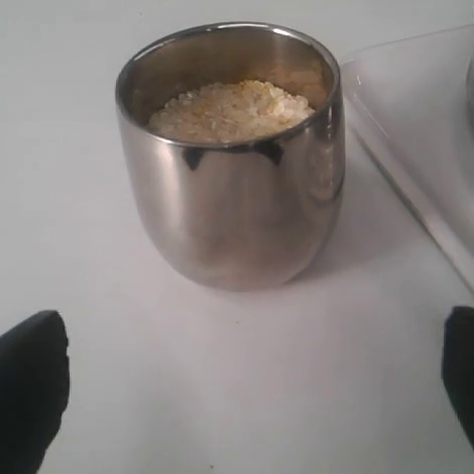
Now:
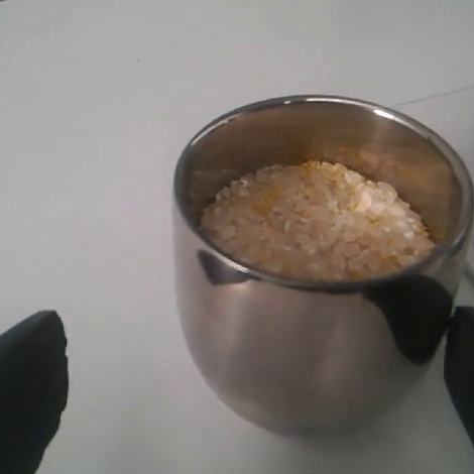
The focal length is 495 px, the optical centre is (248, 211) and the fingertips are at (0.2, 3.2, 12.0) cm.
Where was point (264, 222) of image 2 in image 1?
[198, 123]
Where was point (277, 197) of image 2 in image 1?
[211, 105]
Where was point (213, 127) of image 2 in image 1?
[152, 48]
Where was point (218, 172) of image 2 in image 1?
[169, 87]
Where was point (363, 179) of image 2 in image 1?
[285, 93]
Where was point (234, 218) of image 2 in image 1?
[174, 120]
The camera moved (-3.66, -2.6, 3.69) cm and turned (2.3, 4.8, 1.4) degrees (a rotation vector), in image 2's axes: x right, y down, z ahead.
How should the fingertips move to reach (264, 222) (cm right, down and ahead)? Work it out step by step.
Same point in image 1: (198, 123)
Lens distortion: small
Without the rotation = (198, 123) rotated by (-2.3, -4.8, -1.4) degrees = (154, 144)
Shift in x = 154 - 264 = -110 px
Pixels from centre = 154 - 248 = -94 px
Depth = (focal length * move right - pixels from centre * move ahead) / shift = (495 * (-3.66) - (-94) * 3.69) / (-110) = (-1811.7 - (-346.86)) / (-110) = -1464.84 / (-110) = 13.3 cm
Right of the camera = (x - centre x) * depth / focal length = (264 - 248) * 13.3 / 495 = 0.4 cm
Down from the camera = (y - centre y) * depth / focal length = (222 - 211) * 13.3 / 495 = 0.3 cm
From the fingertips = (right, down, depth) - fingertips = (0.4, 0.3, 13.3) - (0.2, 3.2, 12.0) = (0.2, -2.9, 1.3) cm
Is that point where the fingertips would close? no
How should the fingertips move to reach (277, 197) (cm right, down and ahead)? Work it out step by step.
Same point in image 1: (211, 105)
Lens distortion: small
Without the rotation = (211, 105) rotated by (-2.3, -4.8, -1.4) degrees = (167, 126)
Shift in x = 167 - 277 = -110 px
Pixels from centre = 167 - 248 = -81 px
Depth = (focal length * move right - pixels from centre * move ahead) / shift = (495 * (-3.66) - (-81) * 3.69) / (-110) = (-1811.7 - (-298.89)) / (-110) = -1512.81 / (-110) = 13.8 cm
Right of the camera = (x - centre x) * depth / focal length = (277 - 248) * 13.8 / 495 = 0.8 cm
Down from the camera = (y - centre y) * depth / focal length = (197 - 211) * 13.8 / 495 = -0.4 cm
From the fingertips = (right, down, depth) - fingertips = (0.8, -0.4, 13.8) - (0.2, 3.2, 12.0) = (0.6, -3.6, 1.8) cm
Is that point where the fingertips would close? no
